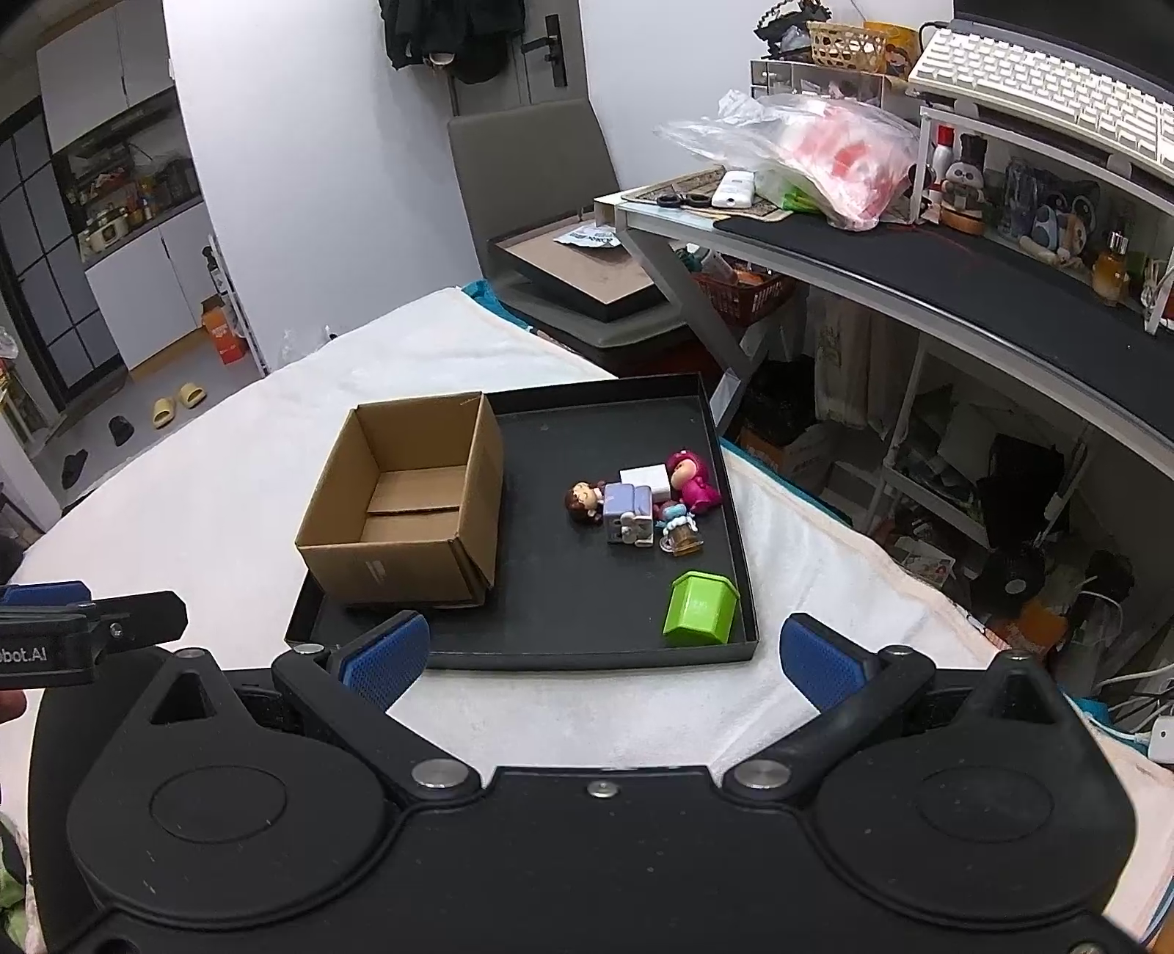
How far away does the green block sit from the point where this was shot? Use cm. Round it. Spell it out.
=> forty-one centimetres
What width must the gripper clear to close on the green block? Use cm. Round it. Spell it out.
=> five centimetres
